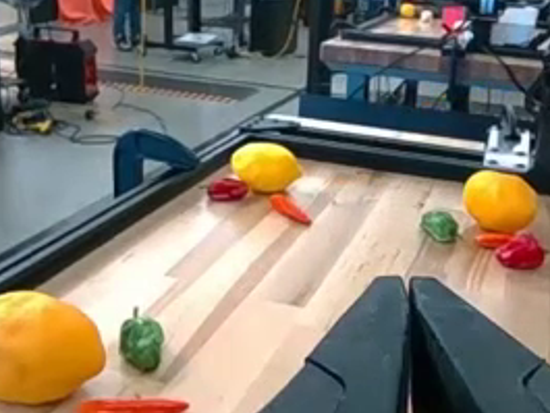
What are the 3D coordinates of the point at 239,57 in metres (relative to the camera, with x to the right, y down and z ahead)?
(-0.300, -1.344, 6.093)

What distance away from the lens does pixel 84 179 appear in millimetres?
3341

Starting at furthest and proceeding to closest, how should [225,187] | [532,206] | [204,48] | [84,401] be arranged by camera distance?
[204,48] → [225,187] → [532,206] → [84,401]

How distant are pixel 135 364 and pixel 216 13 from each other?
18.701 ft

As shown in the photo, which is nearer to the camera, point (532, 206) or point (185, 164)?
point (532, 206)

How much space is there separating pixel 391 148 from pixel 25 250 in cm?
45.7

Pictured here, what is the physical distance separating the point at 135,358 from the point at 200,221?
9.06 inches

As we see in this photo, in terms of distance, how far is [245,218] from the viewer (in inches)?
24.52

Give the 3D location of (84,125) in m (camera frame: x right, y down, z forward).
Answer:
(-1.118, -0.483, 4.132)

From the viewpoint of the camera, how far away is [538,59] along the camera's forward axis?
5.560 feet

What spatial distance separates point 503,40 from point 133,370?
1656 millimetres

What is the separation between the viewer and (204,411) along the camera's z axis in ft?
1.219

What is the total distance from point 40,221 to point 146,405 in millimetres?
2660

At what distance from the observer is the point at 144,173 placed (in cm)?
73.7

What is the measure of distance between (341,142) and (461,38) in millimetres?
1083

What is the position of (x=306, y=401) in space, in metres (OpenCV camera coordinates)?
(0.003, 0.019, 0.065)

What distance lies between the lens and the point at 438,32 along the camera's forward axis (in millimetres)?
2052

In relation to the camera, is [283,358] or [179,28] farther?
[179,28]

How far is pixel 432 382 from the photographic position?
0.081 metres

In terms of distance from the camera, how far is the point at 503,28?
5.864ft

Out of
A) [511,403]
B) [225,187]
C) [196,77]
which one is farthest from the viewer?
[196,77]

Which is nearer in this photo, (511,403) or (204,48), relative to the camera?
(511,403)

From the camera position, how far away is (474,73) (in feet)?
5.582
